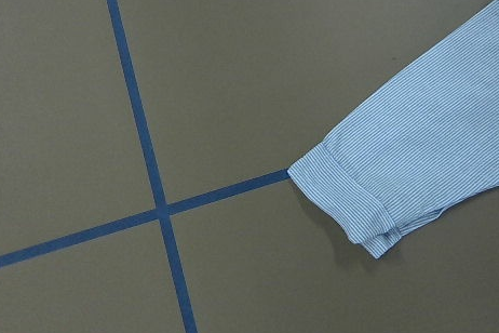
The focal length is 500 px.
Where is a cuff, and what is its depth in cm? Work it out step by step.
Position in the image: (320, 176)
Opposite edges: (302, 157), (390, 246)
Apparent span = √((390 - 302)² + (246 - 157)²) = 125 px
Actual span ≈ 11.4 cm
Distance = focal length · actual span / apparent span = 500 · 11.4 / 125 = 45.6 cm
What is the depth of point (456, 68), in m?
0.508
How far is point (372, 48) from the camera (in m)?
0.511
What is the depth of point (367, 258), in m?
0.459
